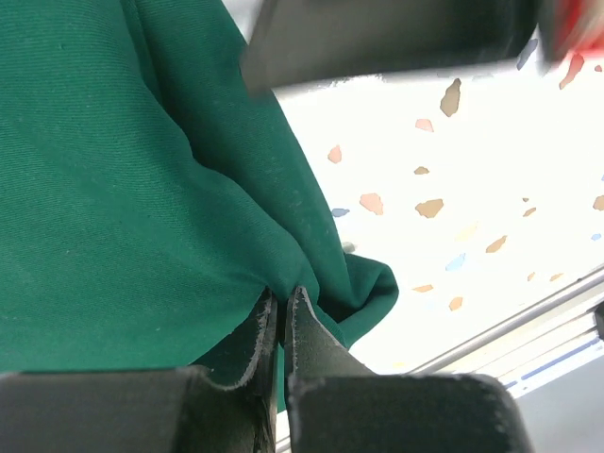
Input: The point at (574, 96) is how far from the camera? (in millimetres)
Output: Roughly 218 mm.
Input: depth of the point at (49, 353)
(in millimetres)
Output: 168 mm.
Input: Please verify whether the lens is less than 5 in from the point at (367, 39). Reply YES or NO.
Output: YES
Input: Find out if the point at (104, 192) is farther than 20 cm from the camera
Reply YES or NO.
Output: NO
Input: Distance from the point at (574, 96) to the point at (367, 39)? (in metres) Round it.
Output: About 0.20 m.
